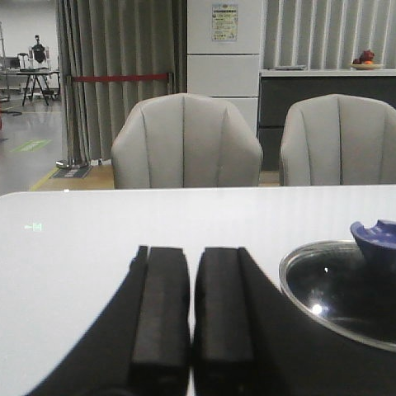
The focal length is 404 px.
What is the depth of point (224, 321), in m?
0.086
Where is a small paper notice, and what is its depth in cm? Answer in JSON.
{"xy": [223, 23], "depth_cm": 302.7}
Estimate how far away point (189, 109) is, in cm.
137.1
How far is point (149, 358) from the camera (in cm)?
7.5
